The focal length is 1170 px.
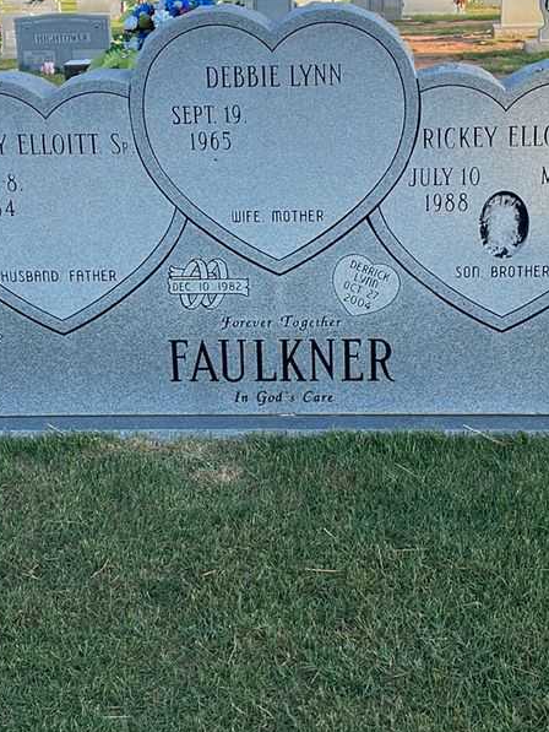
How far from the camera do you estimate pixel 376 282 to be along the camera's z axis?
15.7ft

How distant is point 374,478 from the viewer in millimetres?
4340

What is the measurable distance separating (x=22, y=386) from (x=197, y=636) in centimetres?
190

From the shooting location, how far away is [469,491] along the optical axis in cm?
420

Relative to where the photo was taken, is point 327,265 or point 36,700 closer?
point 36,700

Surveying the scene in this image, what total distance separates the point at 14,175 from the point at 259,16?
1.18 meters

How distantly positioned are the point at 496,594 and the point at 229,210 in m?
1.97

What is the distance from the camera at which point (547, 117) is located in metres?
4.54

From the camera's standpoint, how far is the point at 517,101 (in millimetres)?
4545

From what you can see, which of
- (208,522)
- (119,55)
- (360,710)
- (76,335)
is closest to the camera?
(360,710)

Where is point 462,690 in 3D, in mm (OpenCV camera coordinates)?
(506, 872, 3163)

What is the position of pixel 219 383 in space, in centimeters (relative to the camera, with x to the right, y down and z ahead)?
(-23, 7, 496)

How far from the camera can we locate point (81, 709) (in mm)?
3161

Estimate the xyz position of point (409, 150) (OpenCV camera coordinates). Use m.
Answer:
(0.54, -0.86, 4.64)

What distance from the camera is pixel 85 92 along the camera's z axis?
4651 mm

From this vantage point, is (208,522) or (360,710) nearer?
(360,710)

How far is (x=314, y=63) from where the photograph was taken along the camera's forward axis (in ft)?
15.0

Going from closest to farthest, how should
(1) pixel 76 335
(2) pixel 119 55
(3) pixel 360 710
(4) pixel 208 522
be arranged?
(3) pixel 360 710, (4) pixel 208 522, (1) pixel 76 335, (2) pixel 119 55

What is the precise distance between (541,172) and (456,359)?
837 millimetres

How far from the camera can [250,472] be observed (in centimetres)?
448

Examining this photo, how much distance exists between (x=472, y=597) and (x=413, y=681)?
1.45 feet

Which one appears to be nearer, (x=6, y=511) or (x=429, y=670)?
(x=429, y=670)

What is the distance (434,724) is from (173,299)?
234 centimetres
